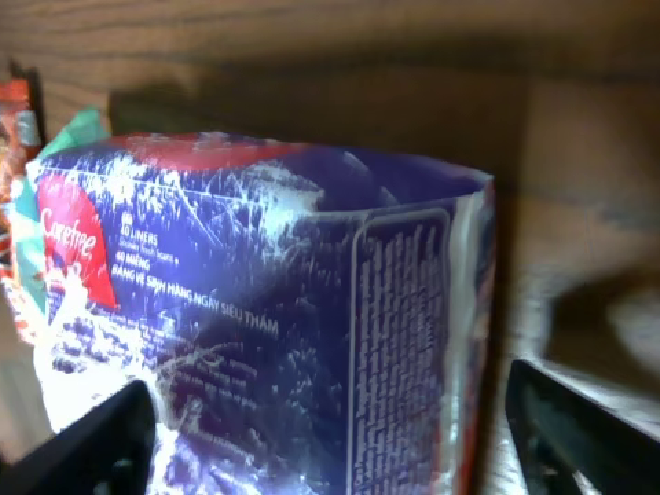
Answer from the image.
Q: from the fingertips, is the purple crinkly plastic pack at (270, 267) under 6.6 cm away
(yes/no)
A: yes
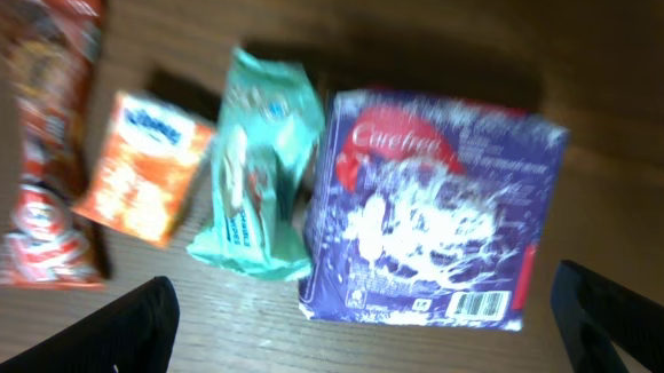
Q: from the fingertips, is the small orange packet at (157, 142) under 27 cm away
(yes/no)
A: yes
